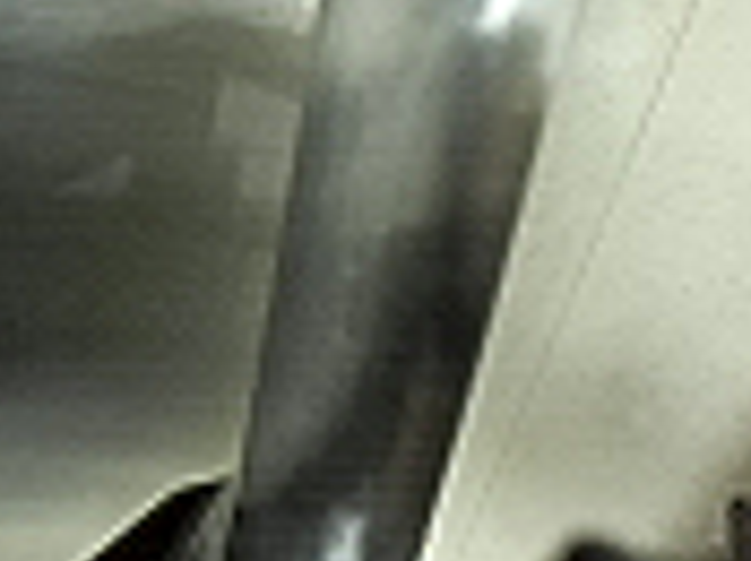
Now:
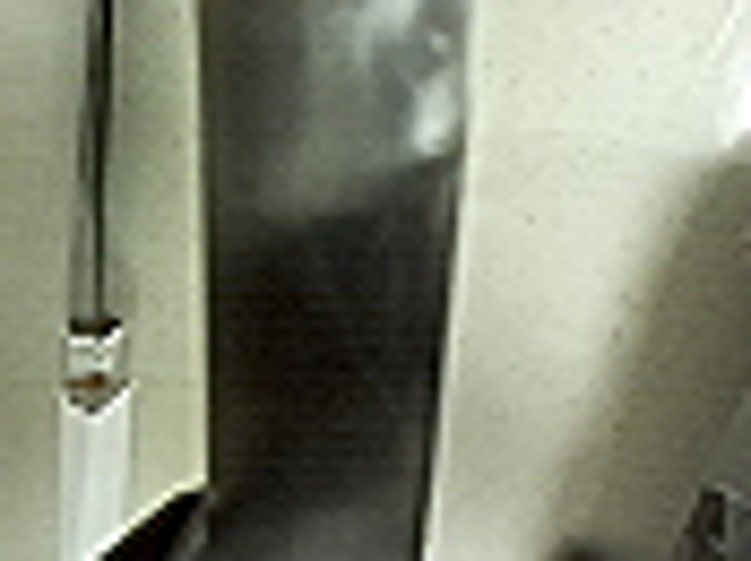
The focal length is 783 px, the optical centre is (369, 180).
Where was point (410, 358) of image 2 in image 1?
on the gripper
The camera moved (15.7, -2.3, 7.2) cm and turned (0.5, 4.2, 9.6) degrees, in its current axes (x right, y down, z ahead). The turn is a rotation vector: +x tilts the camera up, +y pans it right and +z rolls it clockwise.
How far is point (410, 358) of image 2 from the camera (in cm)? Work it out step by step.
Match in image 1: it moves with the camera, so can't triangulate
Depth by eye ~ 9.8 cm
